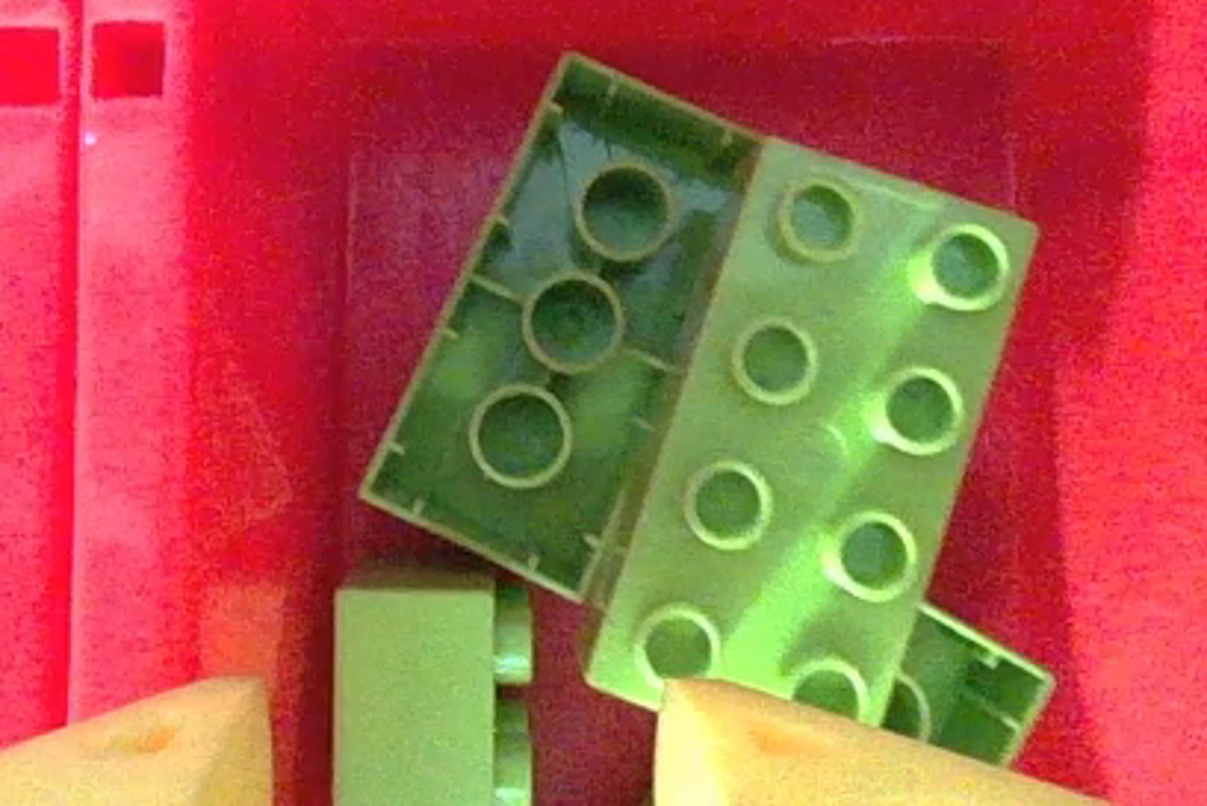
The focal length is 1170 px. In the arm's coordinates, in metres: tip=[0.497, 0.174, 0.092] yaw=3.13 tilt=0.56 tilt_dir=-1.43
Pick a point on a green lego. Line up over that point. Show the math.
Green lego: pixel (435, 648)
Where the gripper would land: (496, 634)
Error right in the image ~ -0.008 m
Error up in the image ~ -0.002 m
Image right, in the arm's axes = (cos(yaw), sin(yaw)) = (cos(3.13), sin(3.13)) = (-1.000, 0.012)
Image up, in the arm's axes = (-sin(yaw), cos(yaw)) = (-0.012, -1.000)
Move = error right * image right + error up * image up = -0.008 * (-1.000, 0.012) + (-0.002) * (-0.012, -1.000) = (0.008, 0.002) m
Target = tip + move = (0.497, 0.174) + (0.008, 0.002) = (0.505, 0.176) m
Distance to move = sqrt(0.008**2 + 0.002**2) = 0.008 m
Already lined up (within 0.02 m)? 0.008 < 0.02, so yes
